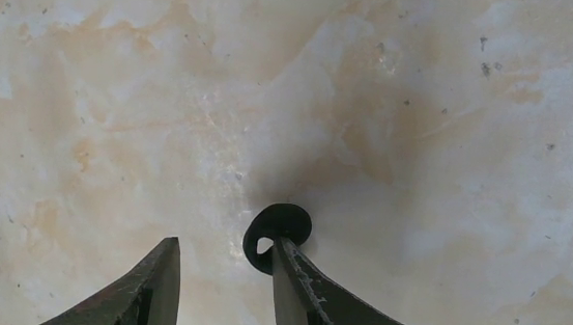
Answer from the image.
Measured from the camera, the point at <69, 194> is 0.20 m away.
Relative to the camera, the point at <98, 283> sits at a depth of 0.21 m.
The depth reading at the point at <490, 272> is 0.14 m.
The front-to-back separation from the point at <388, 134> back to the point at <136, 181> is 0.04 m.
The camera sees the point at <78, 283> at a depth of 0.21 m.
